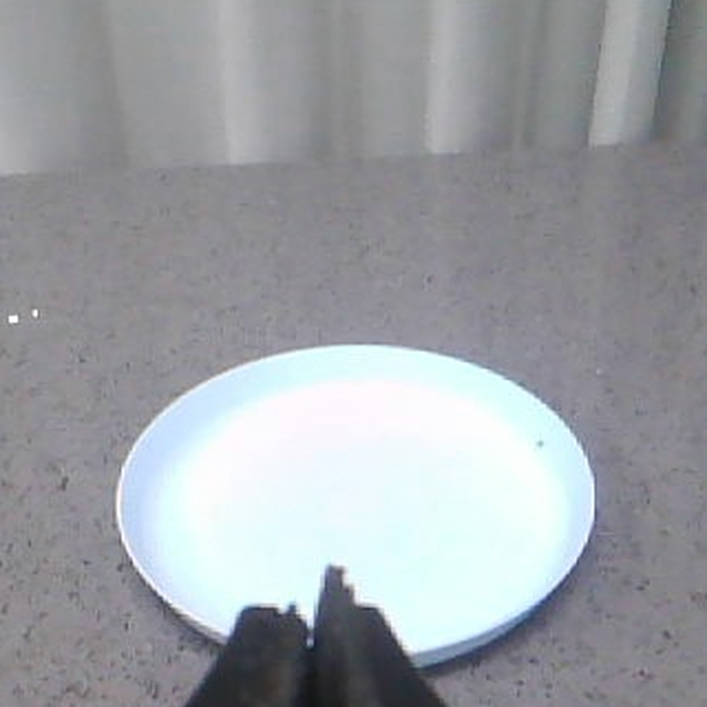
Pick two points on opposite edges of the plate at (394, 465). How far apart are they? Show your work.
True size ≈ 18.5 cm
Edge pixels: (122, 471), (591, 527)
Size in pixels = sqrt((591 - 122)^2 + (527 - 471)^2) = 472 px
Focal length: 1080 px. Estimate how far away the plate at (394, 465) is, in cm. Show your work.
Distance = focal length * true size / size in pixels = 1080 * 18.5 / 472 = 42.3 cm
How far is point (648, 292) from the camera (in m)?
0.564
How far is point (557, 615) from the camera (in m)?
0.393
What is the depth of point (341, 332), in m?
0.548
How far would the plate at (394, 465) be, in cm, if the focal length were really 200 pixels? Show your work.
Distance = focal length * true size / size in pixels = 200 * 18.5 / 472 = 7.8 cm
